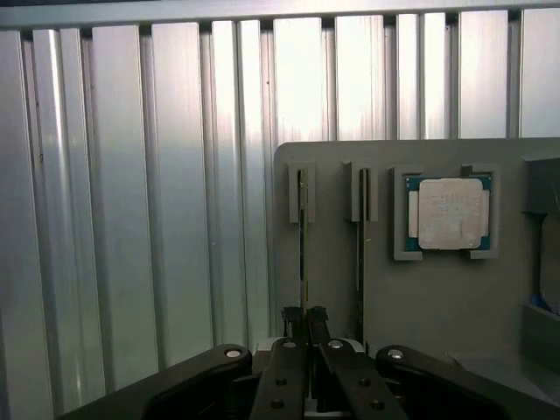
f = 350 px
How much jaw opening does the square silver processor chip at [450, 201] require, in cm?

About 3.9 centimetres.

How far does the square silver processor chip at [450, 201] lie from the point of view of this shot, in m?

About 0.207 metres.

